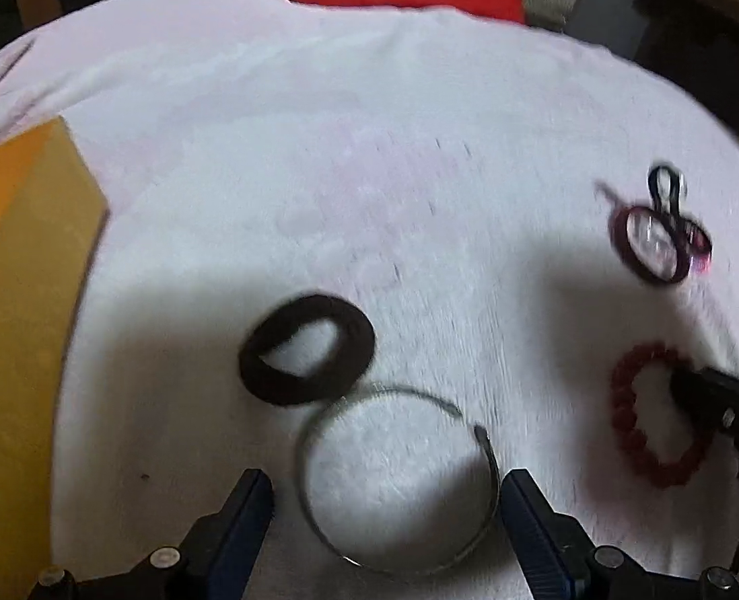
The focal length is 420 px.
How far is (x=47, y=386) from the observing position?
122 mm

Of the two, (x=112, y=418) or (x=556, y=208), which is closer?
(x=112, y=418)

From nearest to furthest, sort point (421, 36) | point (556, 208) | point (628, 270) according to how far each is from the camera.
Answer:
point (628, 270) → point (556, 208) → point (421, 36)

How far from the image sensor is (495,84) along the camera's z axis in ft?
0.963

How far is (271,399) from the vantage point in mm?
132

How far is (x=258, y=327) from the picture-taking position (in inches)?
5.74

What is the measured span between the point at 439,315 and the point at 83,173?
181mm

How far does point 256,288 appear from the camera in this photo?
0.536 ft

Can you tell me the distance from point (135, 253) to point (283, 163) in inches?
3.53

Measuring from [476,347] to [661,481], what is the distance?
0.298 ft

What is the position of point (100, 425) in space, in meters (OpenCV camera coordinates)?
(-0.102, 0.042, 0.126)

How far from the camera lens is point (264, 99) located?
0.858 ft

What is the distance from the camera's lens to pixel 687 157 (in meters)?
0.279

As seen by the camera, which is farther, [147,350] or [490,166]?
[490,166]

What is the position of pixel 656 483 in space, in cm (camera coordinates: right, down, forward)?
(10.8, 6.4, 11.5)

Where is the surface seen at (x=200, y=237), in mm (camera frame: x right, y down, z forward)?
(-78, -32, 182)

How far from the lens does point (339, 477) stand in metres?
0.119

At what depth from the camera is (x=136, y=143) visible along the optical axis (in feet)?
0.776

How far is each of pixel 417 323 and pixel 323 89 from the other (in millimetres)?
204

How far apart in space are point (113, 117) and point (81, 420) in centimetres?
27.7

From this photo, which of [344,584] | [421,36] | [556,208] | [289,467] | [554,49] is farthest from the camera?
[554,49]

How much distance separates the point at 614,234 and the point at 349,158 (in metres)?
0.145

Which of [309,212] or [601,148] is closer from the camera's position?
[309,212]
